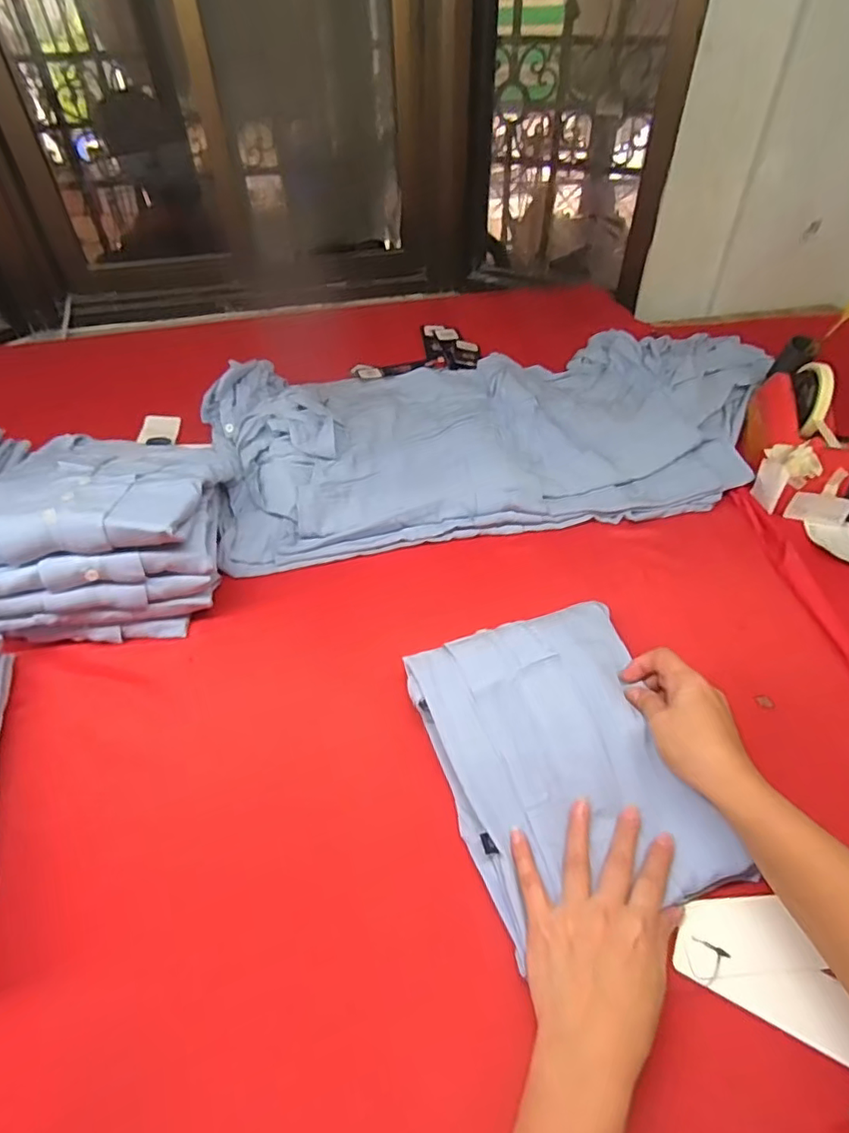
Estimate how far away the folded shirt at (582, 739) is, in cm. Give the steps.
Edge pixels: (549, 613), (673, 905)
Physical size: about 25.4 cm
Apparent size = sqrt((673 - 549)^2 + (905 - 613)^2) = 317 px
Focal length: about 580 px
Distance = focal length * physical size / apparent size = 580 * 25.4 / 317 = 46.5 cm
